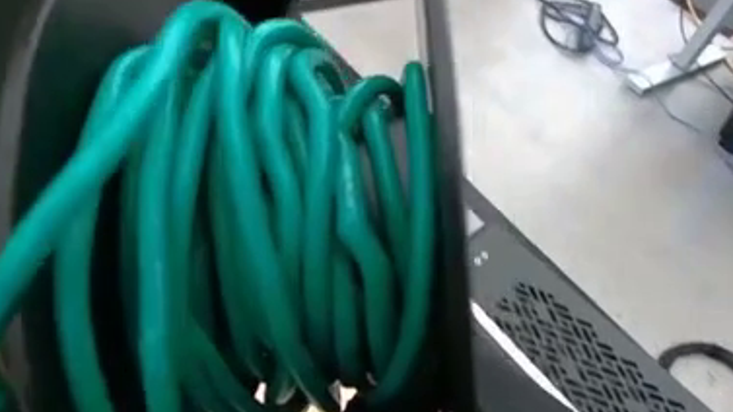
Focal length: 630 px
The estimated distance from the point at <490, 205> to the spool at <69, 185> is 151.1 centimeters.
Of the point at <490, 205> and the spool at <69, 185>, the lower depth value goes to the spool at <69, 185>.
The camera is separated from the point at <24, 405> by 6.6 centimeters.
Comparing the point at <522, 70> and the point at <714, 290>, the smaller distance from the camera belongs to the point at <714, 290>.
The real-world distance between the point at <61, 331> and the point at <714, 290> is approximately 180.3 centimeters.
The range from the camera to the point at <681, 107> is 221.4 centimeters.
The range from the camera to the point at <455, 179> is 7.2 centimeters.
